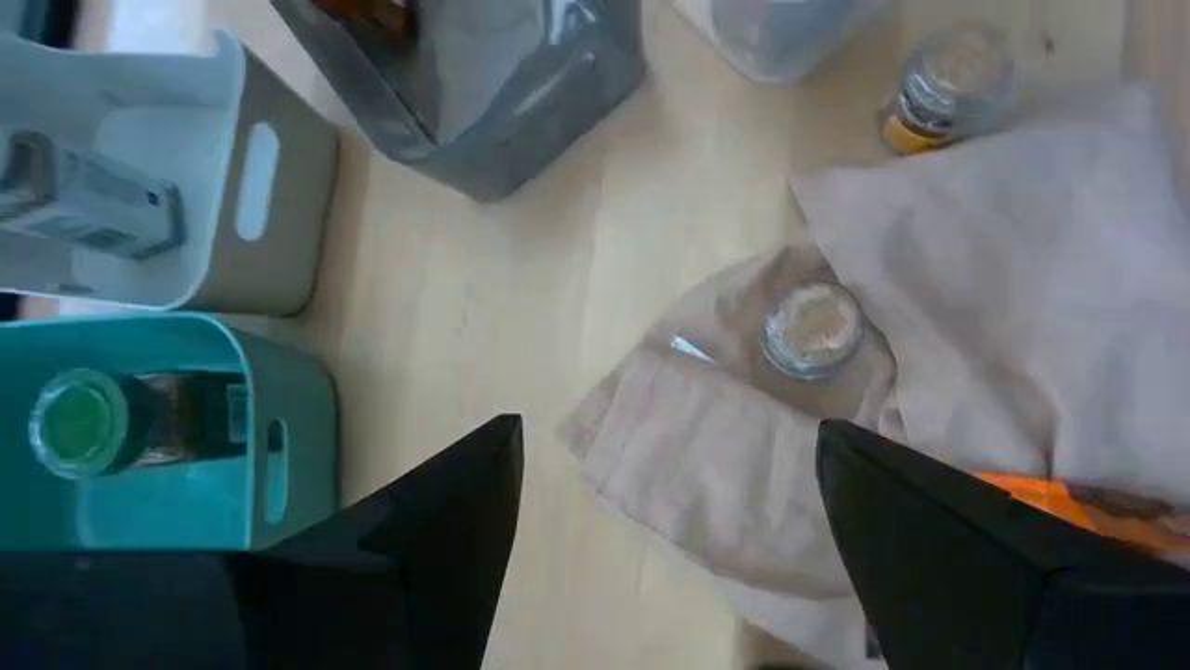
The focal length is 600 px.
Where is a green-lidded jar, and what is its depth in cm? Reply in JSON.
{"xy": [79, 419], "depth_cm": 23.9}
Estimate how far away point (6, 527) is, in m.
0.336
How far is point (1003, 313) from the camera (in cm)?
26.4
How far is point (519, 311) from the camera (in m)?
0.326
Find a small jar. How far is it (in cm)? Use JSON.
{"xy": [811, 334], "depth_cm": 23.9}
